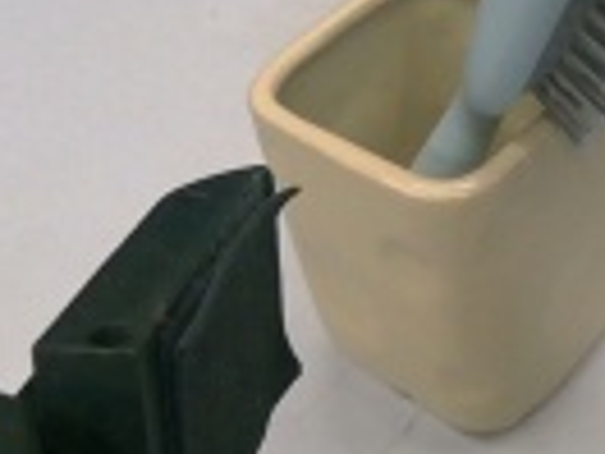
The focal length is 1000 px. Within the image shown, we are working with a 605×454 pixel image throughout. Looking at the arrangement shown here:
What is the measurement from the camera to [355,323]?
29.3cm

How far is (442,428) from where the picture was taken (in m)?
0.305

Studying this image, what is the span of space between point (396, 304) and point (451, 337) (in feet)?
0.055

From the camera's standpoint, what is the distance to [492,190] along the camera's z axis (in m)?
0.223

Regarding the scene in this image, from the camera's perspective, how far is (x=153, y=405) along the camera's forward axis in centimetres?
7.6

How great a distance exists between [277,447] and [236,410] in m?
0.229

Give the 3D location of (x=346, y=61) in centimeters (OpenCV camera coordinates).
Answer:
(1.4, -4.7, 28.7)

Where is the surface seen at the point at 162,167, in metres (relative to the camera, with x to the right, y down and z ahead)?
(-0.054, -0.024, 0.421)

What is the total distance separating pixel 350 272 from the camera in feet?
0.886

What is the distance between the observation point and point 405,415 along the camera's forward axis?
0.312 m

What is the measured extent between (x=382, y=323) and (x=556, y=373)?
59 mm

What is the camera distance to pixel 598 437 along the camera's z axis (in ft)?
0.949

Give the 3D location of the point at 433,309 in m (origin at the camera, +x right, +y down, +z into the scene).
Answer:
(0.034, 0.021, 0.252)

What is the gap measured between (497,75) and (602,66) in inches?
0.89

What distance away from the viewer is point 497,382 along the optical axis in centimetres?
27.4

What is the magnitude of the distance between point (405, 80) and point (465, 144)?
0.236 ft

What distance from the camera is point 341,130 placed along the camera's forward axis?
0.297 m
